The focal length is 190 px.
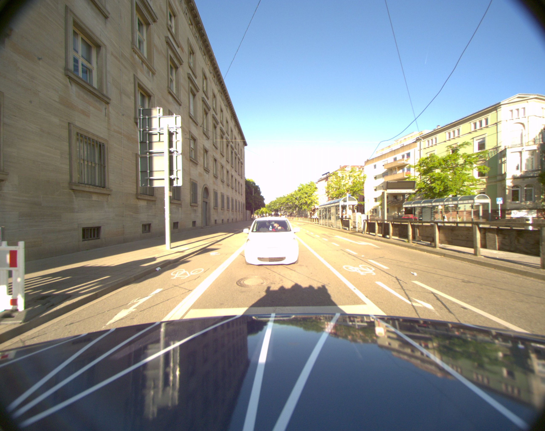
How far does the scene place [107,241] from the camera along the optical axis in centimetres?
855

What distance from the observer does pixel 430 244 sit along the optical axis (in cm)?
754

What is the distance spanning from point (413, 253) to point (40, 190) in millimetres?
13231

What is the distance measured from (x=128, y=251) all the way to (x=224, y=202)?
20282 millimetres

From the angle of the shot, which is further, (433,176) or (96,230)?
(433,176)

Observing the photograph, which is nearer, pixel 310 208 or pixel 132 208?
pixel 132 208

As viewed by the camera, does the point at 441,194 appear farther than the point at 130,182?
Yes

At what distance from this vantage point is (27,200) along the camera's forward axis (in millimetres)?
5784

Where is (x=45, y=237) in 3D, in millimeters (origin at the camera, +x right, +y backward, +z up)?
(-7431, -6228, -658)

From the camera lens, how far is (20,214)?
5.62m

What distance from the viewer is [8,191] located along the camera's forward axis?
17.4ft

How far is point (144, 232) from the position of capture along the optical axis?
11.1 metres

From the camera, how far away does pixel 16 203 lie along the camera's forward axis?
555cm

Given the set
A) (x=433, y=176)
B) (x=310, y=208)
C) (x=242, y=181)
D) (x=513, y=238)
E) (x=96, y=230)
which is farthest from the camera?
(x=310, y=208)

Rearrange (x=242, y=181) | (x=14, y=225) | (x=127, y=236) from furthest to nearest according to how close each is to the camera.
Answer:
(x=242, y=181)
(x=127, y=236)
(x=14, y=225)

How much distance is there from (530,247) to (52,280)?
38.2 ft

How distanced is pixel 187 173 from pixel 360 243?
14.6 m

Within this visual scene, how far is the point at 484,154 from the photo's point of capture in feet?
82.7

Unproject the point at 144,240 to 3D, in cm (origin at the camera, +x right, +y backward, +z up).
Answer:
(-740, -1095, -128)

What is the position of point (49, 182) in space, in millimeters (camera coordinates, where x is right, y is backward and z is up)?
(-7451, -6352, 1169)

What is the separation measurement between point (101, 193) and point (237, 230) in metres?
12.6

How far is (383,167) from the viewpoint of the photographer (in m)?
45.2

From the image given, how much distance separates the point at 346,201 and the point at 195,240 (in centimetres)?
1240
